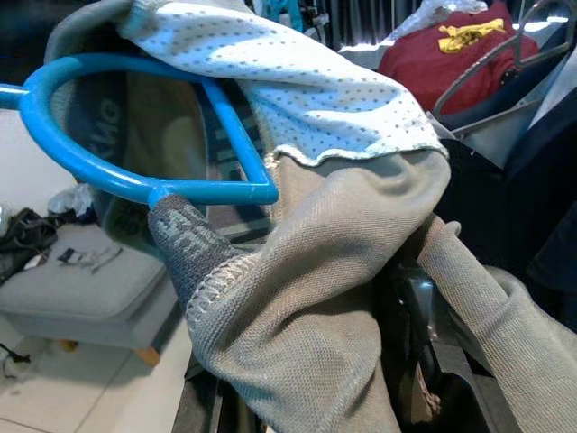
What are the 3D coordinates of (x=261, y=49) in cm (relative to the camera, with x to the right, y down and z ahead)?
(-1.0, -5.6, 12.6)

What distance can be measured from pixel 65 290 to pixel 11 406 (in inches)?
15.80

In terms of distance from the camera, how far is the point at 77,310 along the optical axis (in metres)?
0.832

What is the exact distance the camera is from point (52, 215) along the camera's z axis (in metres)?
1.051

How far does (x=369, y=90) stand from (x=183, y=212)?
0.079 m

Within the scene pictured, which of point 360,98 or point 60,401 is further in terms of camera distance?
point 60,401

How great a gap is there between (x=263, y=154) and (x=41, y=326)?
1.079 metres

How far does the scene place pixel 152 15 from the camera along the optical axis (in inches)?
4.68

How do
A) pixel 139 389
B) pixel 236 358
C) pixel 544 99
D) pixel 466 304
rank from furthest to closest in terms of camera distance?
1. pixel 139 389
2. pixel 544 99
3. pixel 466 304
4. pixel 236 358

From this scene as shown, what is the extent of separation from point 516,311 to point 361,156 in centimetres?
6.0

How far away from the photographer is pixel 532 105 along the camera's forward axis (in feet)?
1.228

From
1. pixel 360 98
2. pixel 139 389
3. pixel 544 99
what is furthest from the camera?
pixel 139 389

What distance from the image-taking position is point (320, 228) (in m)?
0.071

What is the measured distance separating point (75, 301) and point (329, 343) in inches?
36.76

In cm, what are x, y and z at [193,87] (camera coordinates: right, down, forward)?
(-3.8, -4.9, 14.4)

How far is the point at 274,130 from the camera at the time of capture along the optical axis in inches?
5.12

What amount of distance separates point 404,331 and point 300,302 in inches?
1.09

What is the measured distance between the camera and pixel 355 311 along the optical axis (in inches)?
3.08

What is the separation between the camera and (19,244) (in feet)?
3.060

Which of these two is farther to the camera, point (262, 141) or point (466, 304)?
point (262, 141)

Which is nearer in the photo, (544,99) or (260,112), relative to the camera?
(260,112)

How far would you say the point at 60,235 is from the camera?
1.009 metres

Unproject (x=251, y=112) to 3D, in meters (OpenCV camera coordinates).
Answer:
(-0.014, -0.036, 0.133)
